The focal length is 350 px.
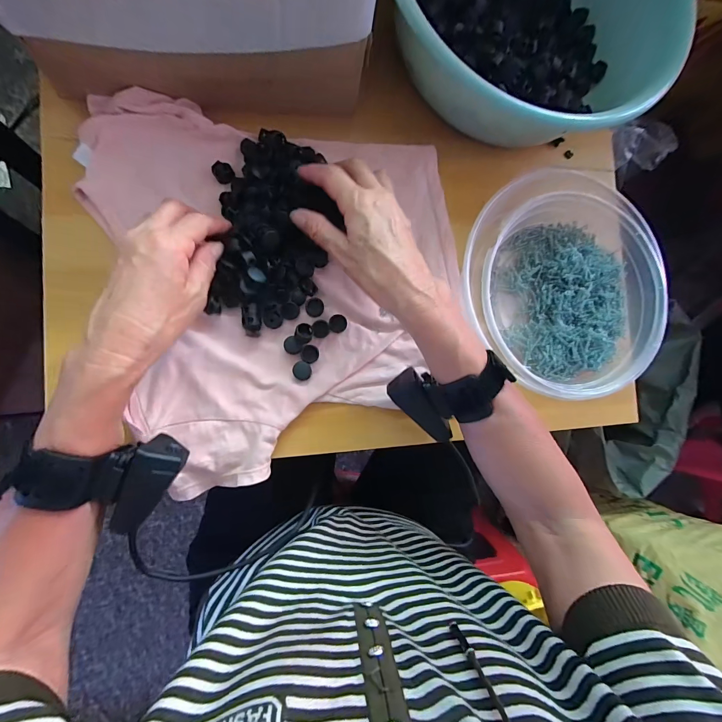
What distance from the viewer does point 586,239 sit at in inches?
15.05

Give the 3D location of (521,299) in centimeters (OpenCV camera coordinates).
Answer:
(17.2, -6.6, 37.4)

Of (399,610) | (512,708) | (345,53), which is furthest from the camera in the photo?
(345,53)

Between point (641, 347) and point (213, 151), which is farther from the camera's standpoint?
point (641, 347)

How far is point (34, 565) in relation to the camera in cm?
22.2

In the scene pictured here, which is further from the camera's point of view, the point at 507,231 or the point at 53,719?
the point at 507,231

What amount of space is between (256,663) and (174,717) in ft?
0.141

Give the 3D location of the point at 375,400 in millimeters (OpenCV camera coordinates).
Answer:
(14, 39, 338)

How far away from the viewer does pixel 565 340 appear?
14.42 inches

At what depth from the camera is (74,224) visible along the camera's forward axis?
1.050 ft

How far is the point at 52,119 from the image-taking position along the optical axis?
0.307 m

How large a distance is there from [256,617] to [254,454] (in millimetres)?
120

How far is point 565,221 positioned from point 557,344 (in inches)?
5.37

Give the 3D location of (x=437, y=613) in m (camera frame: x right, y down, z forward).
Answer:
(0.055, 0.180, 0.248)

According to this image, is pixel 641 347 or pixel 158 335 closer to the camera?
pixel 158 335

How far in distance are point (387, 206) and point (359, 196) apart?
2.2 cm

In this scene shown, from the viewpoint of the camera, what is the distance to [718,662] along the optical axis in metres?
0.440

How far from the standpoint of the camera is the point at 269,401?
322 millimetres

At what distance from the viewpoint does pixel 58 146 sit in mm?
308

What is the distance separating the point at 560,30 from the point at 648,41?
0.084 meters

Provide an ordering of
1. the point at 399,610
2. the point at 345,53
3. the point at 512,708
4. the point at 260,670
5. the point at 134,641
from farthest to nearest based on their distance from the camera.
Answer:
1. the point at 134,641
2. the point at 345,53
3. the point at 399,610
4. the point at 260,670
5. the point at 512,708

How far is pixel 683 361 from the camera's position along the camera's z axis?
2.093 feet

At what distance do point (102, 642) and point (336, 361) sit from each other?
2.949 ft
